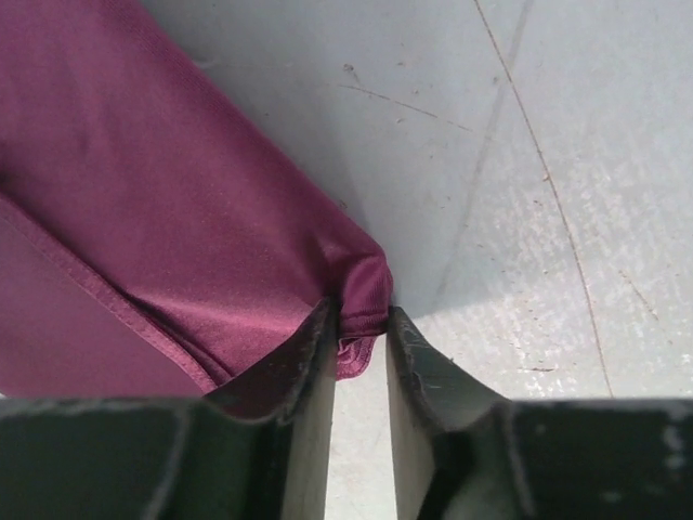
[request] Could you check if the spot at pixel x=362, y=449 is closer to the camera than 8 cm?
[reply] no
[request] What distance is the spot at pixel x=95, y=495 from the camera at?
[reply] Roughly 3.1 cm from the viewpoint.
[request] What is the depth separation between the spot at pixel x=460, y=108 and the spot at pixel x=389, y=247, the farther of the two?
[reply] 2.4 cm farther.
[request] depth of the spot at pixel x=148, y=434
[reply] Depth: 3.3 cm.
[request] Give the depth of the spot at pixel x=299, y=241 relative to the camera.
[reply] Around 13.5 cm.
